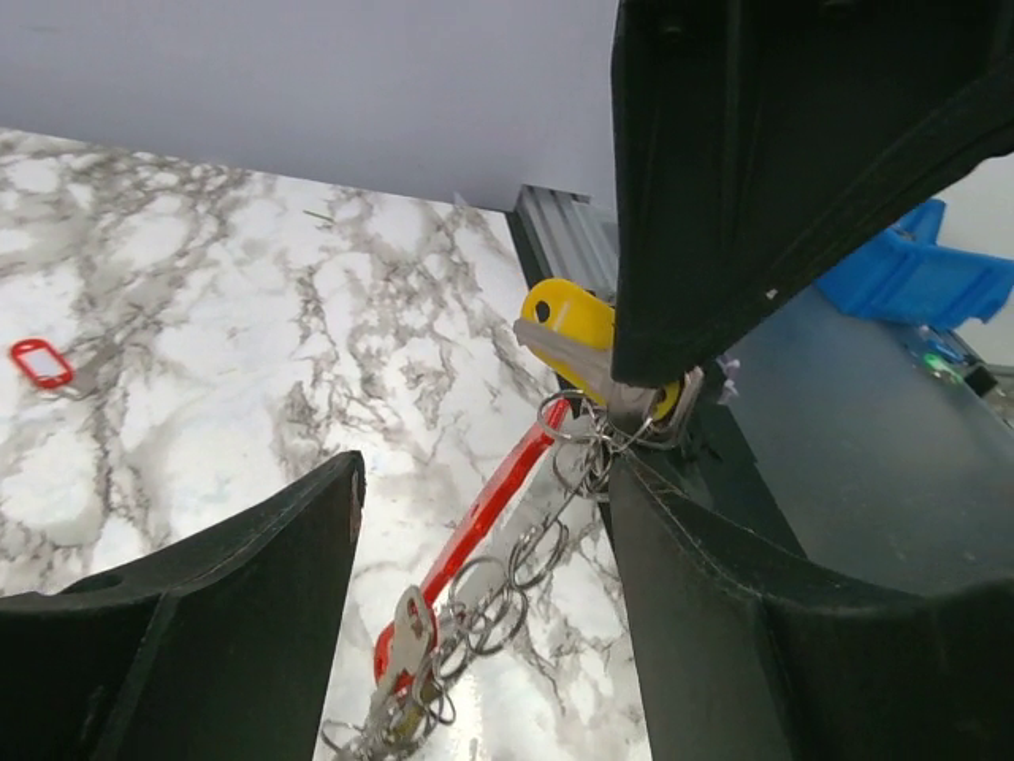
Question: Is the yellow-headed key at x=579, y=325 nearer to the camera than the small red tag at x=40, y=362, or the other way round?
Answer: the yellow-headed key

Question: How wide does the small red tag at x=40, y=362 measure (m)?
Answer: approx. 0.025 meters

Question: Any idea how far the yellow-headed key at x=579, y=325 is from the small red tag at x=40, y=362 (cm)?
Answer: approx. 39.4 centimeters

